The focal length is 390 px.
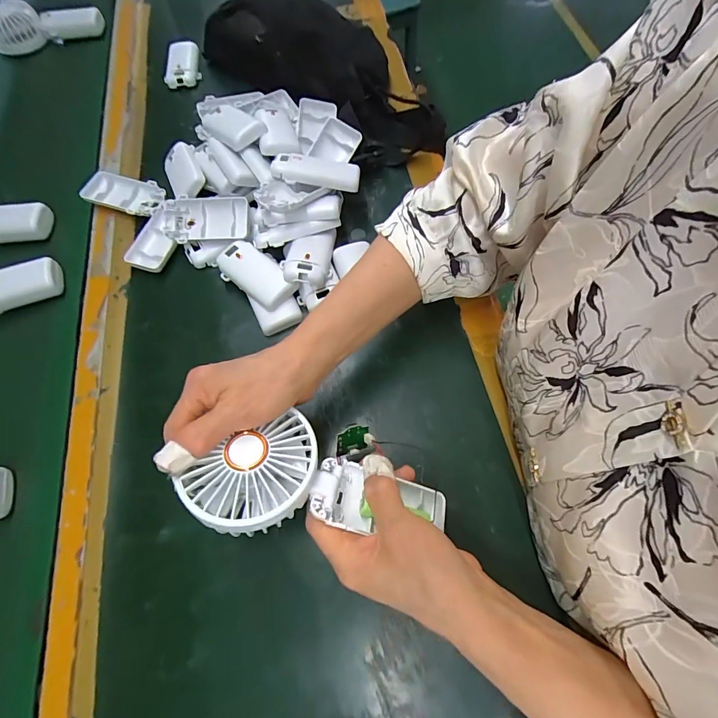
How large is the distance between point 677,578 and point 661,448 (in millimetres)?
56

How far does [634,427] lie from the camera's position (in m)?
0.196

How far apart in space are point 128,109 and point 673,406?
733 millimetres

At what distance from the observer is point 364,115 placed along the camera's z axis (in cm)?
48.7

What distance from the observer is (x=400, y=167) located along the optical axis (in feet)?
1.552

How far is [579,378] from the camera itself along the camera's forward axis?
0.750ft

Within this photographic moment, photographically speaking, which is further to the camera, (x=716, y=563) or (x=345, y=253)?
(x=345, y=253)

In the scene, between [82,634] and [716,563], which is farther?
[82,634]

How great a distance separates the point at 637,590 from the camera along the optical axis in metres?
0.185

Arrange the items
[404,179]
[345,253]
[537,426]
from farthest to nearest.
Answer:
[404,179] > [345,253] > [537,426]

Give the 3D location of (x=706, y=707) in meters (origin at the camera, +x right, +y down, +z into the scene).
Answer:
(0.142, 0.142, 0.157)

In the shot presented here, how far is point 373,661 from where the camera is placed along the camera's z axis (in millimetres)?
280

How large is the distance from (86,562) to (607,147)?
0.468 metres

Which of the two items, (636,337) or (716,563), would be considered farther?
(636,337)

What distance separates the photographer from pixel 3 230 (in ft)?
1.507

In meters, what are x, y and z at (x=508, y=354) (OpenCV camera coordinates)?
(0.111, -0.003, 0.284)

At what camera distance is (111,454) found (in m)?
0.350

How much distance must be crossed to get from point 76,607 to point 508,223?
44.0 cm

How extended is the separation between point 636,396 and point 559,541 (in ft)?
0.321

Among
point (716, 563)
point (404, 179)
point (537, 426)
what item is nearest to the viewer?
point (716, 563)

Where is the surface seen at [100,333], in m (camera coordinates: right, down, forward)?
(-0.269, -0.026, 0.401)

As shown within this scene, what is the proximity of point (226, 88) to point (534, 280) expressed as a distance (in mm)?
603

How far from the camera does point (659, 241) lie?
0.566ft
